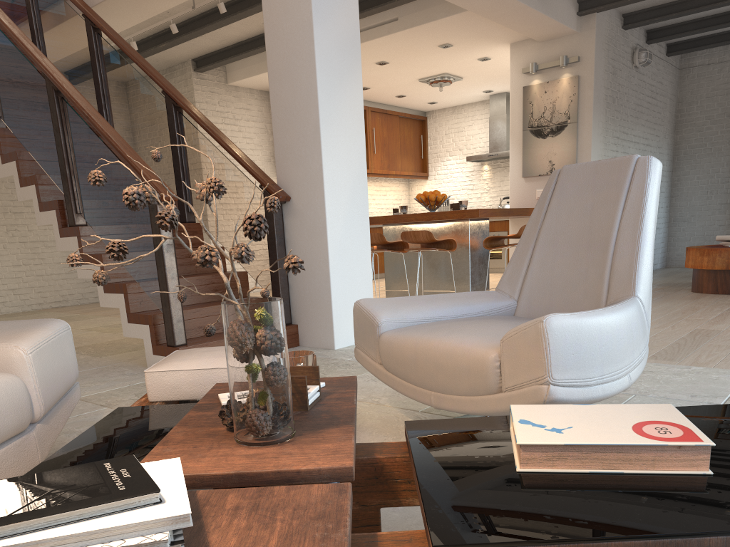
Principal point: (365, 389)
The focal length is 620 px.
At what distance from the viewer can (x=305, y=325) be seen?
443 centimetres

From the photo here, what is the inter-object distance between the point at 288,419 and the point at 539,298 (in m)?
1.59

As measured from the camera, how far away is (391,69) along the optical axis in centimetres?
809

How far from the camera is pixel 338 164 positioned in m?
4.12

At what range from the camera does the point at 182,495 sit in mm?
847

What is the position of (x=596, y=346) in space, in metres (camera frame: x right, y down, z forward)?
(0.66, -0.12, 1.76)

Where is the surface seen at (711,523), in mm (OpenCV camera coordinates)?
(499, 194, 894)

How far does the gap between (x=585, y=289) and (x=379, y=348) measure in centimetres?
80

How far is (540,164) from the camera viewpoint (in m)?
7.29

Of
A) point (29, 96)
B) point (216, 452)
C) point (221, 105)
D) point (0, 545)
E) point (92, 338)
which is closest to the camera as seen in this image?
point (0, 545)

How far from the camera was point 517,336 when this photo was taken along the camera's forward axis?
175 cm

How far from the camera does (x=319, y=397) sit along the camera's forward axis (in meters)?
1.52

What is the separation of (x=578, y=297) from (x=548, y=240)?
294 millimetres

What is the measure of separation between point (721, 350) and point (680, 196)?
6936 millimetres

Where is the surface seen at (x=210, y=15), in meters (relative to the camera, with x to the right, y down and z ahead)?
(-1.58, -3.82, 6.35)

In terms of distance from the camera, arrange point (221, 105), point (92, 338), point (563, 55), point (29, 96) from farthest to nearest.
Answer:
point (221, 105) > point (563, 55) > point (92, 338) > point (29, 96)

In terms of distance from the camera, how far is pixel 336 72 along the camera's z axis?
13.1 feet

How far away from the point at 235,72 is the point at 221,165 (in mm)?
4565

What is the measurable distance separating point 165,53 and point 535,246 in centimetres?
697

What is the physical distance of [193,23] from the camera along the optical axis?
654 cm

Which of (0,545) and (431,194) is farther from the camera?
(431,194)

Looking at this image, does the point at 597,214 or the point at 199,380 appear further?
the point at 597,214

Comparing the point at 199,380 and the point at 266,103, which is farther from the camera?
the point at 266,103
